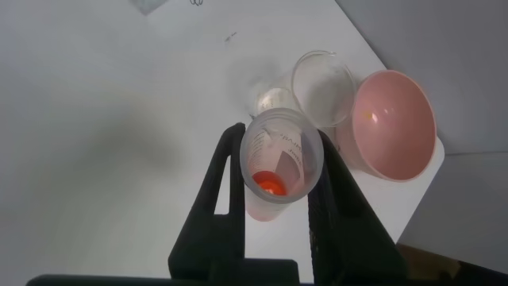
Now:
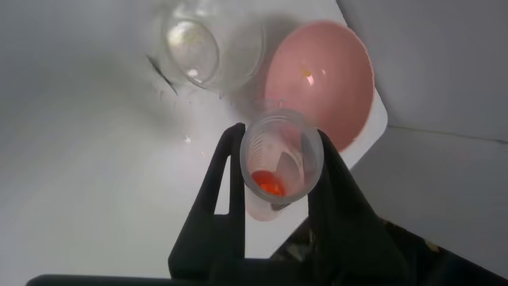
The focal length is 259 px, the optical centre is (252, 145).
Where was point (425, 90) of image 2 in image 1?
[478, 115]
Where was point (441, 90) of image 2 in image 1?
[495, 112]
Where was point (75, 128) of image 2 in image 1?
[203, 175]
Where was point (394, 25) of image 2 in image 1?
[437, 67]
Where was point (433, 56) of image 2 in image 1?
[480, 85]
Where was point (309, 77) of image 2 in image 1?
[374, 117]
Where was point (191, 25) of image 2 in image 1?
[279, 90]
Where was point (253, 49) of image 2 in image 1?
[325, 101]
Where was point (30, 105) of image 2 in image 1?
[173, 160]
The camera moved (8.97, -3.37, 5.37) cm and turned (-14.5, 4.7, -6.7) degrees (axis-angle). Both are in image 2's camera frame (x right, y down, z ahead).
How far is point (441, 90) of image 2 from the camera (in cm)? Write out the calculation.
In image 1: (495, 112)
Lens distortion: small
Corrected for the turn = (495, 112) rotated by (14.5, -4.7, 6.7) degrees = (474, 75)
Disparity in x = 474 − 441 = 33 px
Pixels from centre = 474 − 252 = 222 px
Depth = (focal length × move right − pixels from centre × move ahead) ÷ disparity = (259 × 8.97 − 222 × 5.37) ÷ 33 = (2323.23 − 1192.14) ÷ 33 = 1131.09 ÷ 33 = 34.3 cm
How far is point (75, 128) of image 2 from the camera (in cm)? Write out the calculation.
In image 1: (203, 175)
Lens distortion: small
Corrected for the turn = (203, 175) rotated by (14.5, -4.7, 6.7) degrees = (181, 102)
Disparity in x = 181 − 75 = 106 px
Pixels from centre = 181 − 252 = -71 px
Depth = (focal length × move right − pixels from centre × move ahead) ÷ disparity = (259 × 8.97 − (-71) × 5.37) ÷ 106 = (2323.23 − (-381.27)) ÷ 106 = 2704.5 ÷ 106 = 25.5 cm
